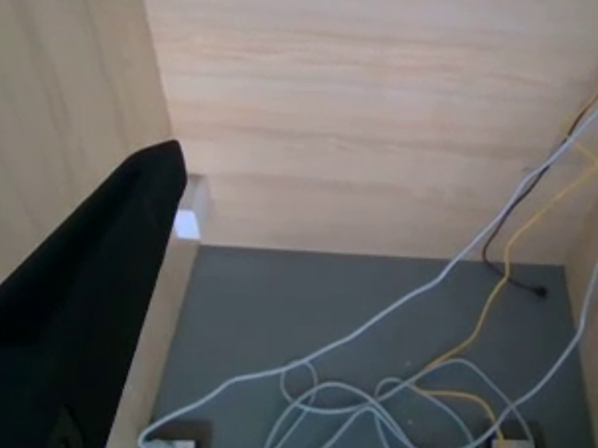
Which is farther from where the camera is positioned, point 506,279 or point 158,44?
point 506,279

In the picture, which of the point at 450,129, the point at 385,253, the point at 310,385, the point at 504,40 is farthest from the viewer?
the point at 385,253

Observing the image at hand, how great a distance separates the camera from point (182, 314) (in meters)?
1.317

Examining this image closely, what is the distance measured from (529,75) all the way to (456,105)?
0.408 feet

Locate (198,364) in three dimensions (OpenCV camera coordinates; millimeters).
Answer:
(-171, 252, 1261)

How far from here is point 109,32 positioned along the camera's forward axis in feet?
2.857

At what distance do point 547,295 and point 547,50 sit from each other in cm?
54.8

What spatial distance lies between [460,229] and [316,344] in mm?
351

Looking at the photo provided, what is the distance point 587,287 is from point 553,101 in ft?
1.288

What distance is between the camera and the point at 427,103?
1.047 m

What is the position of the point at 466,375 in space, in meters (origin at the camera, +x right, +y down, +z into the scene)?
(0.312, 0.279, 1.210)

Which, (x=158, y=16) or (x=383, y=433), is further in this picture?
(x=383, y=433)

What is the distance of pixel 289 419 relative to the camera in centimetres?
119.4

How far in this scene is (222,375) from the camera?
49.05 inches

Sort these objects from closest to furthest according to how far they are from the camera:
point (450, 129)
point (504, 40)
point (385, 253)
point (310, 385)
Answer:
point (504, 40)
point (450, 129)
point (310, 385)
point (385, 253)

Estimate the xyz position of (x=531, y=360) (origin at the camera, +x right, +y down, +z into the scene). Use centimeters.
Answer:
(43.9, 25.6, 121.8)

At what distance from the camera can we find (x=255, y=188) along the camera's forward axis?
1260 millimetres

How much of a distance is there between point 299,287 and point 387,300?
0.177m

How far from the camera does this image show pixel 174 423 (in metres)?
1.206

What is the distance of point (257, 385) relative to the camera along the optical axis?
4.034 feet

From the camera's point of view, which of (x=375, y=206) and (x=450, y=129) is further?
(x=375, y=206)

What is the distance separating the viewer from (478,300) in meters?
1.291

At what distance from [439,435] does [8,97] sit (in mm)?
862
